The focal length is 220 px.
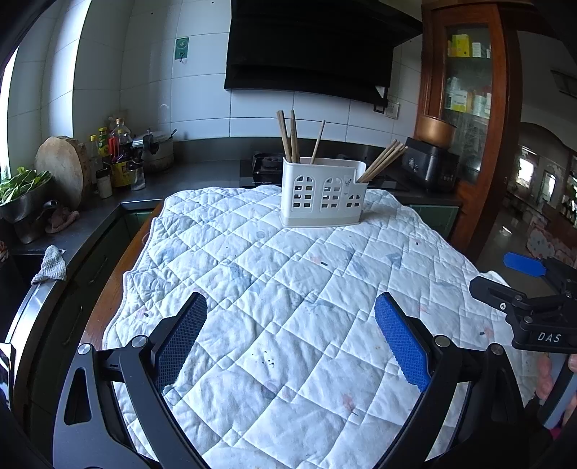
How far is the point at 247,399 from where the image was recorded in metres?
0.177

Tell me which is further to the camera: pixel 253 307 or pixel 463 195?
pixel 463 195

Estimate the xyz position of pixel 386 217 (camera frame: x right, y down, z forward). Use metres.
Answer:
(0.261, -0.043, 0.572)

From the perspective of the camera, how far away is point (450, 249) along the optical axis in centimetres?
45.1

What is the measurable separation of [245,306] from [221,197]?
390 millimetres

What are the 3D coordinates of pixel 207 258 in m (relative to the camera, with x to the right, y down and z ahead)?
(-0.147, 0.044, 0.372)

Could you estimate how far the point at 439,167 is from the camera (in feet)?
2.875

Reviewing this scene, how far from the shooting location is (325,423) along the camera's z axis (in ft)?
0.519

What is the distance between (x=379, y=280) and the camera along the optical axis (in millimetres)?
355

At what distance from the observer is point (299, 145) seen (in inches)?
45.03

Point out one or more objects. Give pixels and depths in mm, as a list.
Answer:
- quilted cloth [289,289]: 325 mm

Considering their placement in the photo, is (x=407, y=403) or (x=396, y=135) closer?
(x=407, y=403)

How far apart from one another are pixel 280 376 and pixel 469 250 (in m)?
1.292

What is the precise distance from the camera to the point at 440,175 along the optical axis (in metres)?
0.898

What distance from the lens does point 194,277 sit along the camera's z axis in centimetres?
32.8

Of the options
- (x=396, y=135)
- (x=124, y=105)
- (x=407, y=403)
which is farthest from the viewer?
(x=396, y=135)

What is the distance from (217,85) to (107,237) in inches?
34.62

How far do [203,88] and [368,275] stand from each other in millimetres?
1127
